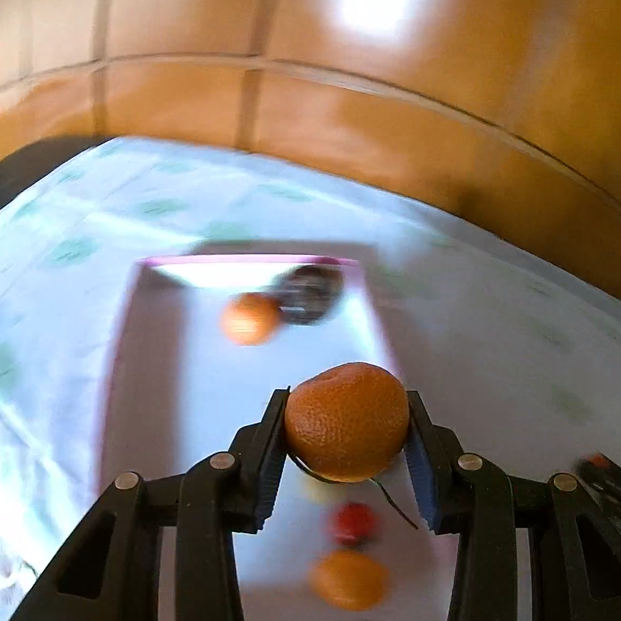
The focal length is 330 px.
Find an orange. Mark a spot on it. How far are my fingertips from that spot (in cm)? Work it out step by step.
Where the fingertips would meet: pixel (343, 396), depth: about 13.1 cm
Orange: pixel (348, 415), depth: about 9.3 cm
Ahead = object depth - fingertip depth = 9.3 - 13.1 = -3.8 cm
Right of the fingertips: about 0.1 cm
Down from the fingertips: about -0.4 cm
Straight-line distance = sqrt(ahead^2 + right^2 + down^2) = sqrt((-3.8)^2 + 0.1^2 + (-0.4)^2) = 3.8 cm
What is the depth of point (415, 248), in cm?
38.1
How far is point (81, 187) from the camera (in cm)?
32.9
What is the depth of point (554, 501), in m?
0.054
